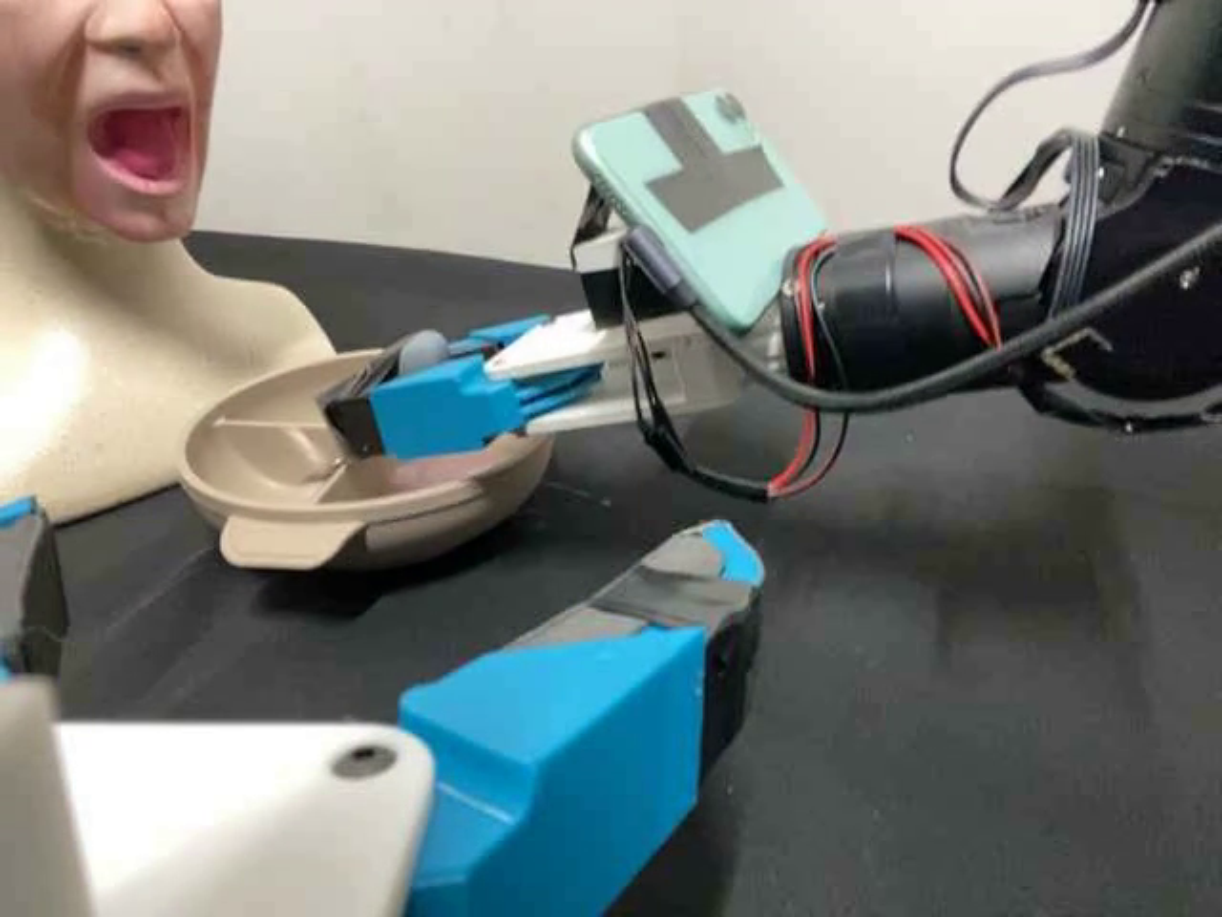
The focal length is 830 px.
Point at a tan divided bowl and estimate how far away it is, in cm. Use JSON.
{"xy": [264, 469], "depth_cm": 41.9}
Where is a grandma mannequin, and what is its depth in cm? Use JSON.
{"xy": [125, 339], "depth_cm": 43.1}
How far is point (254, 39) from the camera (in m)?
0.789
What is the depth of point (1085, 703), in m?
0.292
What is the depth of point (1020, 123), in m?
0.592
